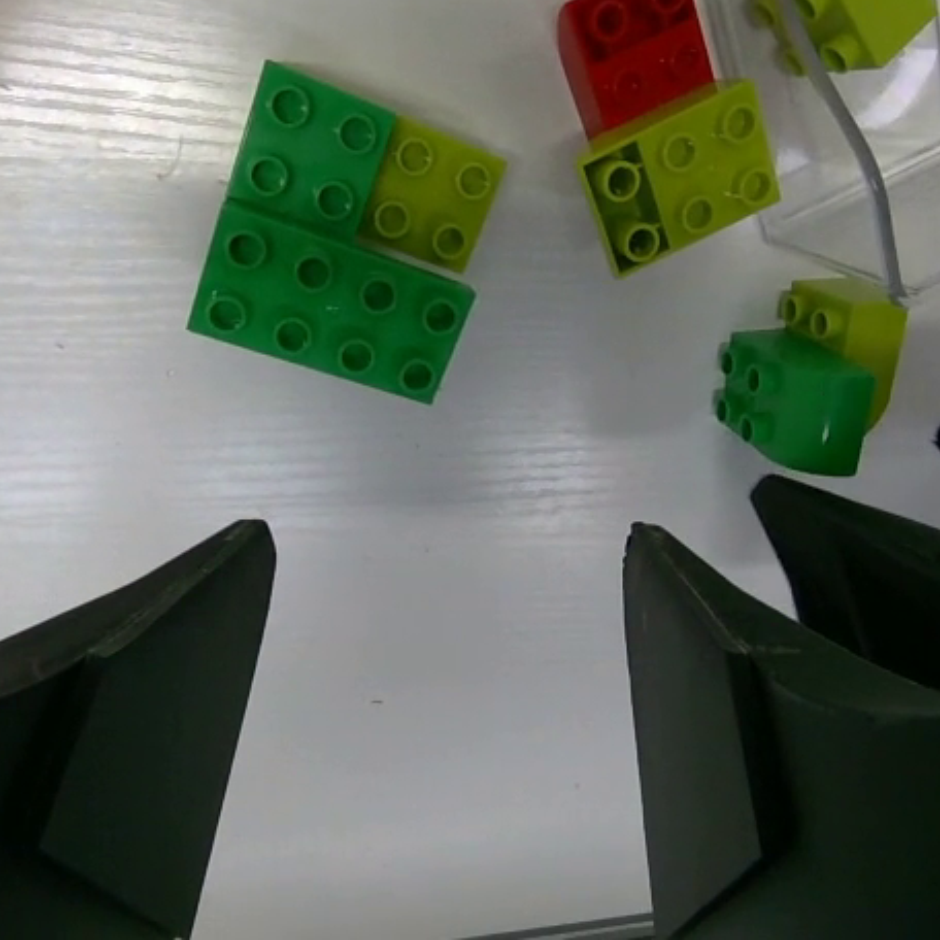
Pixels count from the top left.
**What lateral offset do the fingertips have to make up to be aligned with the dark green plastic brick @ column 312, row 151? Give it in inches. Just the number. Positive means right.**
-1.2

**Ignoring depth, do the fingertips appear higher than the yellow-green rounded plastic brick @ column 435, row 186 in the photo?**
no

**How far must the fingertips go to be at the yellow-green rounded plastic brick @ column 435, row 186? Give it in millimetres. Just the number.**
102

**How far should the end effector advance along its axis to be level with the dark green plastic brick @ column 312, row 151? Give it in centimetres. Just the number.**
9.1

